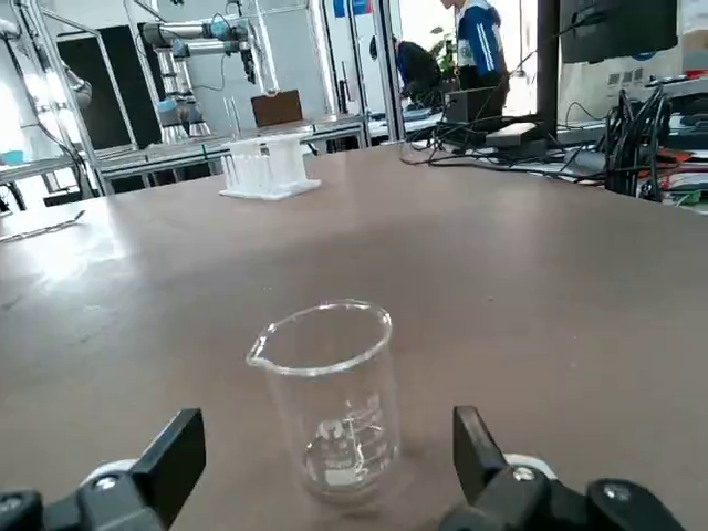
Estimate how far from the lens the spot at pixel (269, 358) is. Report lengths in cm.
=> 25.7 centimeters
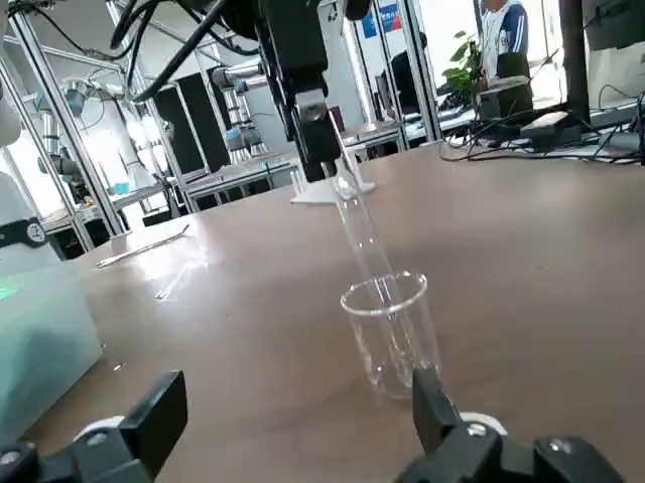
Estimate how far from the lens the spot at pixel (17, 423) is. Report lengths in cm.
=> 29.3 centimeters
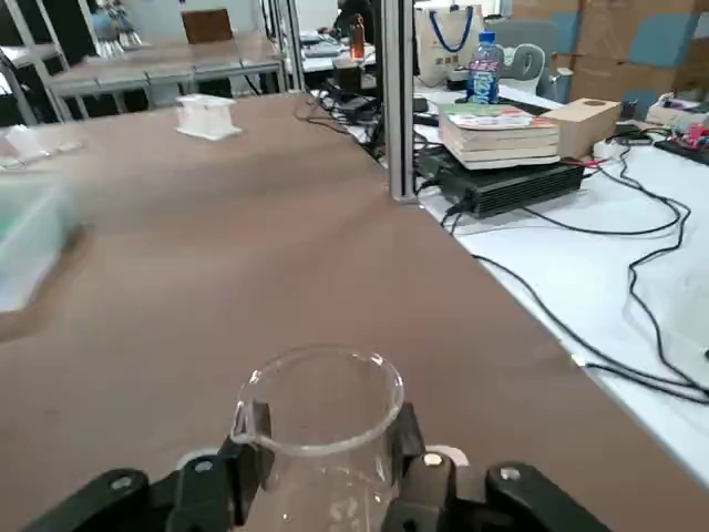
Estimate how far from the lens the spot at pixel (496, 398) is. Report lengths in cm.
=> 42.8 centimeters
